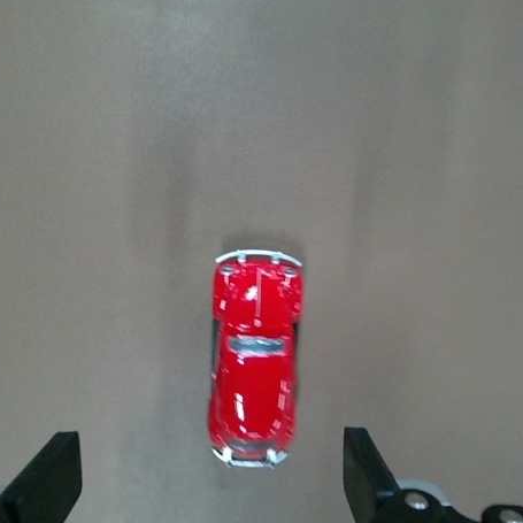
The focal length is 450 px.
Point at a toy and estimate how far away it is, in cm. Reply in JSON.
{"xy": [255, 358], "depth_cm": 21.2}
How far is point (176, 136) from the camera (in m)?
0.23
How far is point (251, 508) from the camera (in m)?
0.26
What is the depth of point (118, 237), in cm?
23.3
